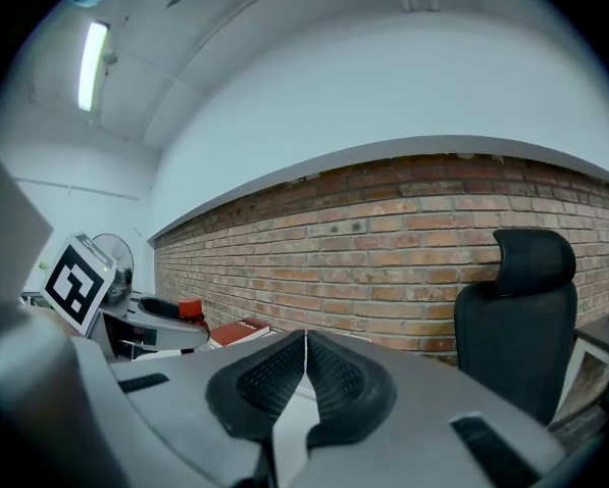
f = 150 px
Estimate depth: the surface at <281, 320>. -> ~25.0 inches
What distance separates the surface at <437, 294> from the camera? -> ~14.7 inches
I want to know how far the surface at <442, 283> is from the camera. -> ~14.6 inches
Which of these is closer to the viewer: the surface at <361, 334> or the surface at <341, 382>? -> the surface at <341, 382>
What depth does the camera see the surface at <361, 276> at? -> ~19.6 inches
